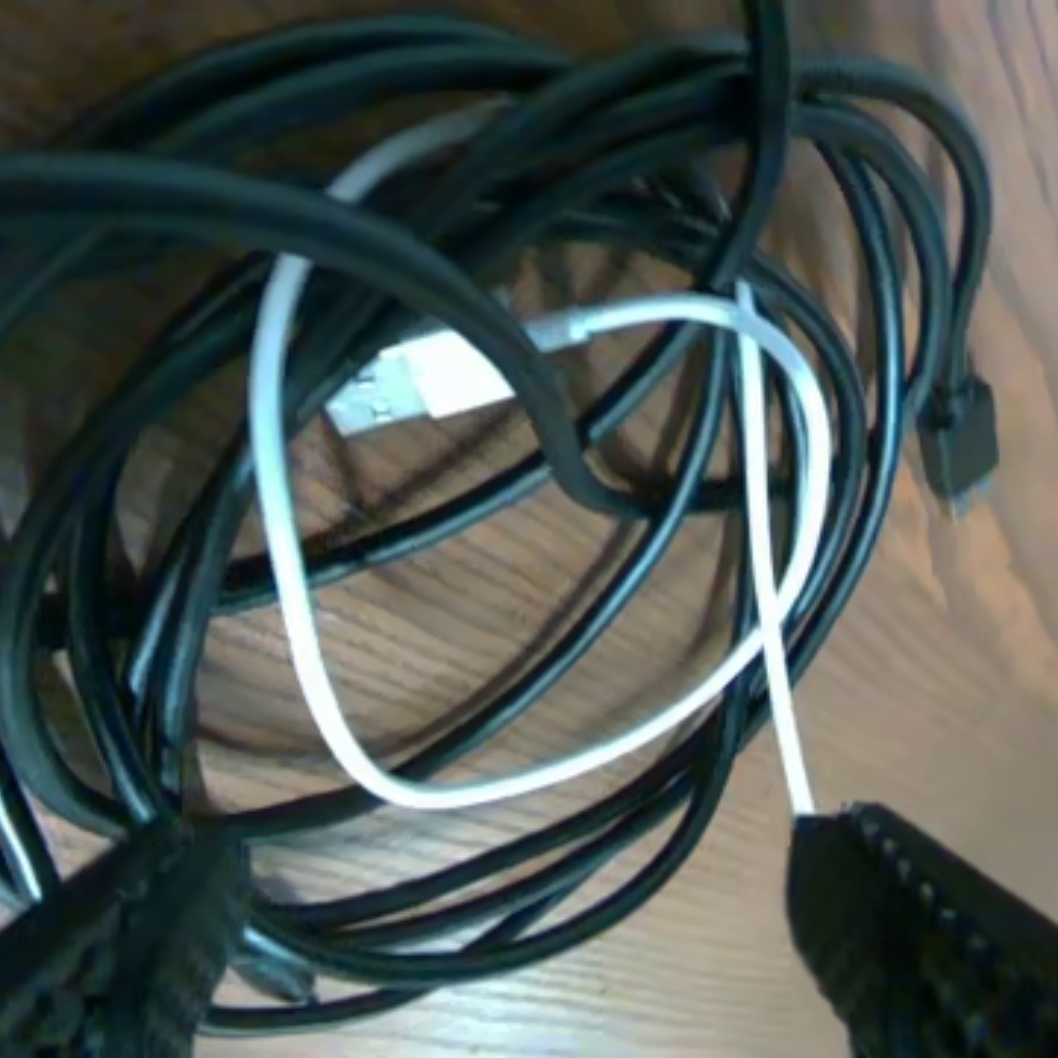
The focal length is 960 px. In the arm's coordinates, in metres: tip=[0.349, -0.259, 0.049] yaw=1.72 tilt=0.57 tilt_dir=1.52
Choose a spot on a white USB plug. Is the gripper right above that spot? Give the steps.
White USB plug: pixel (407, 389)
Where the gripper would land: (309, 603)
Error right in the image ≈ 0.015 m
Error up in the image ≈ 0.030 m
Image right, in the arm's axes = (cos(yaw), sin(yaw)) = (cos(1.72), sin(1.72)) = (-0.149, 0.989)
Image up, in the arm's axes = (-sin(yaw), cos(yaw)) = (-0.989, -0.149)
Move = error right × image right + error up × image up = 0.015 × (-0.149, 0.989) + 0.030 × (-0.989, -0.149) = (-0.032, 0.010) m
Target = tip + move = (0.349, -0.259) + (-0.032, 0.010) = (0.317, -0.249) m
Length of the move = √((-0.032)² + 0.010²) = 0.034 m
Lined up (within 0.02 m)? 0.034 ≥ 0.02, so no
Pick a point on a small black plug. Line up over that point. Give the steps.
Small black plug: pixel (965, 442)
Where the gripper would land: (309, 603)
Error right in the image ≈ 0.140 m
Error up in the image ≈ -0.010 m, after correcting for the viewing angle (in raw pixels, the point is above the landing spot)
Image right, in the arm's axes = (cos(yaw), sin(yaw)) = (cos(1.72), sin(1.72)) = (-0.149, 0.989)
Image up, in the arm's axes = (-sin(yaw), cos(yaw)) = (-0.989, -0.149)
Move = error right × image right + error up × image up = 0.140 × (-0.149, 0.989) + (-0.010) × (-0.989, -0.149) = (-0.011, 0.140) m
Target = tip + move = (0.349, -0.259) + (-0.011, 0.140) = (0.338, -0.119) m
Length of the move = √((-0.011)² + 0.140²) = 0.140 m
Lined up before moving (within 0.02 m)? 0.140 ≥ 0.02, so no
